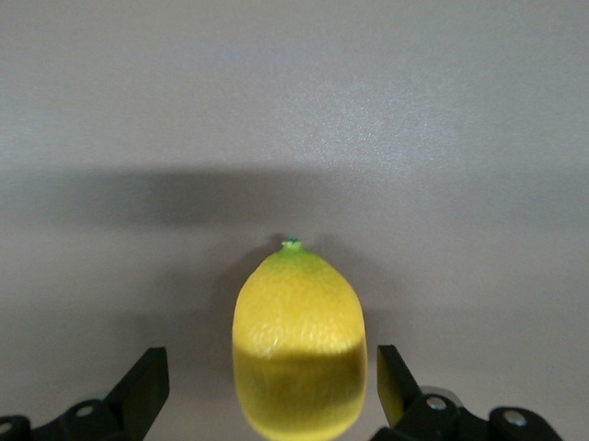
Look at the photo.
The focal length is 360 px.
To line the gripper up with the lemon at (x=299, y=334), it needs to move 1.2 cm right.
